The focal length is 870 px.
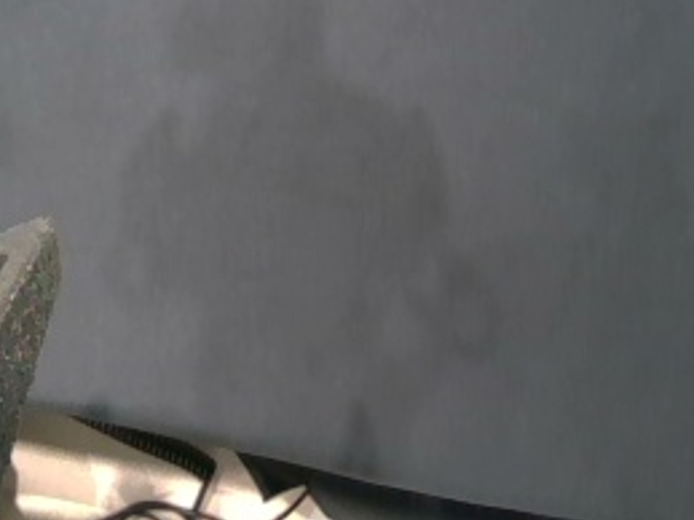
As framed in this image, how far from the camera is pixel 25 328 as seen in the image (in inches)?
4.30

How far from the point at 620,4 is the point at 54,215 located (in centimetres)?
26.2

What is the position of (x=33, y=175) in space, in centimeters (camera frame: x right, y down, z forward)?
(-12.0, -3.2, 32.9)

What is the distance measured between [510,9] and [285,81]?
106mm

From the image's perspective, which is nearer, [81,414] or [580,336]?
[81,414]

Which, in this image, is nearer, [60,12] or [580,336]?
[60,12]

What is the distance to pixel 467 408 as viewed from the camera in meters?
0.356

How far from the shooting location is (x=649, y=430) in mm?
373

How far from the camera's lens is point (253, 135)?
351mm

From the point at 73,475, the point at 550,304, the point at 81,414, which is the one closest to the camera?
the point at 81,414

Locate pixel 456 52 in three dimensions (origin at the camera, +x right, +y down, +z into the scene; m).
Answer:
(0.046, -0.088, 0.376)

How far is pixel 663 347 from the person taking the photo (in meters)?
0.380

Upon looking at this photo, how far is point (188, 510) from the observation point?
3.497ft

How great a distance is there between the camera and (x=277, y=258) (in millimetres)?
346

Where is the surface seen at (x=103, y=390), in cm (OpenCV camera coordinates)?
(-9.2, 4.9, 32.4)

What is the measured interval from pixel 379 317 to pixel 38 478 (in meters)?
0.823

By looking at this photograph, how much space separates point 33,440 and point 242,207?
0.813 meters

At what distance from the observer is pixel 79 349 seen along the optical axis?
32.4 cm

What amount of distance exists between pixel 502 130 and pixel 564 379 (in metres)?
0.108

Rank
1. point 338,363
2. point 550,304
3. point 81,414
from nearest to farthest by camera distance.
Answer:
point 81,414 < point 338,363 < point 550,304

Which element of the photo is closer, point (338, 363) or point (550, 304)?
point (338, 363)

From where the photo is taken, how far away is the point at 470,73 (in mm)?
376

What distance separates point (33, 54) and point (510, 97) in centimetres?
19.7
